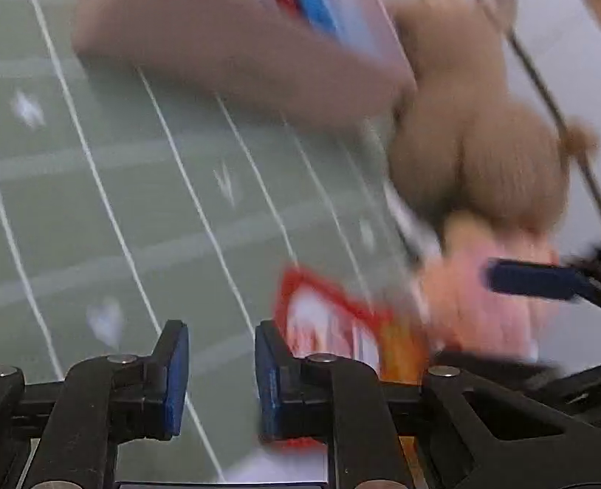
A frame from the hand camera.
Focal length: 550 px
How far does the spot at x=176, y=23 sit from the spot at x=592, y=193, in inches? Number only. Answer: 41.6
As seen in the photo, which lies farther from the camera: the spot at x=127, y=315 or the spot at x=567, y=21? Answer: spot at x=567, y=21
Would the spot at x=393, y=164 be more than 8 inches from the camera in this shot? Yes or no? Answer: yes
How much farther away does the spot at x=592, y=193 sit than the spot at x=334, y=249, in inches? Number only. Answer: 28.8
